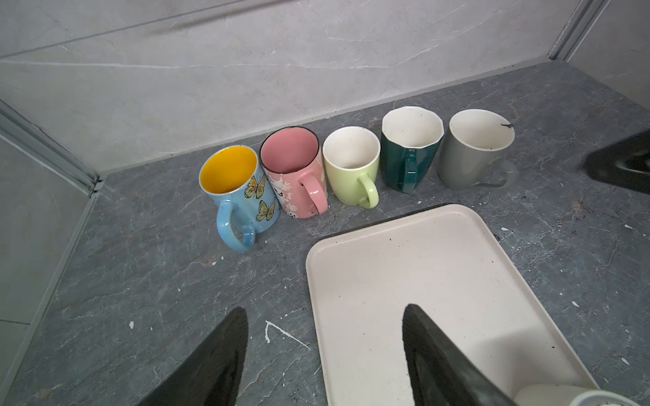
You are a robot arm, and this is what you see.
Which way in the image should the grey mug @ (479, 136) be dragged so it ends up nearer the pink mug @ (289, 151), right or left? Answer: left
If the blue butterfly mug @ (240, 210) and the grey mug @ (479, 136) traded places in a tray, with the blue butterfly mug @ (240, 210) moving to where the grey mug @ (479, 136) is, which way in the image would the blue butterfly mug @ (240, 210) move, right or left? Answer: right
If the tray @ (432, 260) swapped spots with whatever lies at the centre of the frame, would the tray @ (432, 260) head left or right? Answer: left
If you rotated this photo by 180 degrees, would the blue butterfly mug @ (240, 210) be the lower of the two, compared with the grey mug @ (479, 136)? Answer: no
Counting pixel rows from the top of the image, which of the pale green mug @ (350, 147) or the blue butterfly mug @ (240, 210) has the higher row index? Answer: the blue butterfly mug
